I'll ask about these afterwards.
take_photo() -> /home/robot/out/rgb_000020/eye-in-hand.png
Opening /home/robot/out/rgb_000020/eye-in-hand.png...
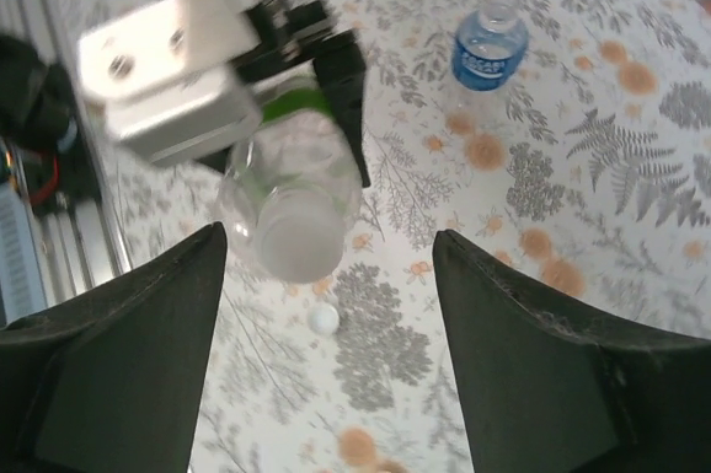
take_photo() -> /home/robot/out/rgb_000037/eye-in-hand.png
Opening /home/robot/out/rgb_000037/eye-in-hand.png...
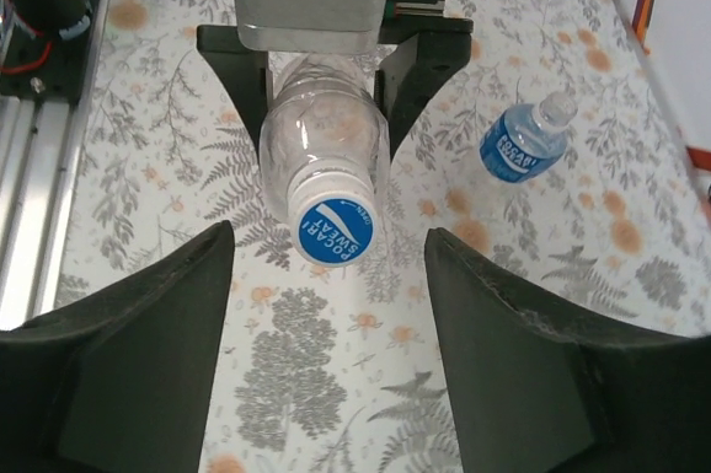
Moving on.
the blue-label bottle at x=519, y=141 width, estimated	6 centimeters.
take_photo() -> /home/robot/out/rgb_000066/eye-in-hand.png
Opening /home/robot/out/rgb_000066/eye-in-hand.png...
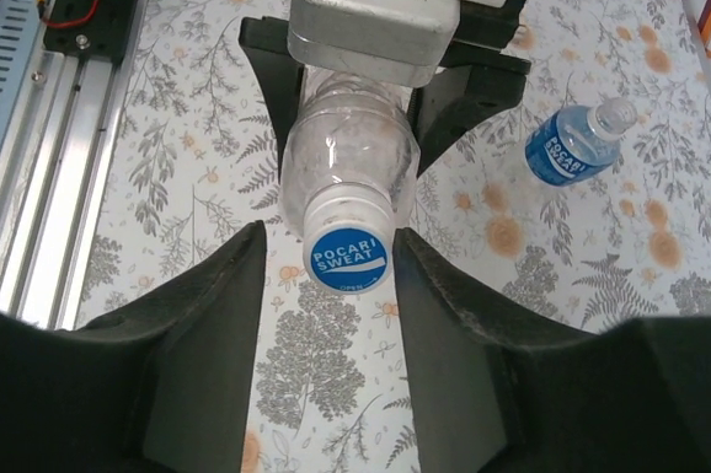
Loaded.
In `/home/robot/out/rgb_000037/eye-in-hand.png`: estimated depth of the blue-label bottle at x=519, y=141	41 centimeters.
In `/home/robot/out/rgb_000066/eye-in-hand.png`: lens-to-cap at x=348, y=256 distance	15 centimeters.
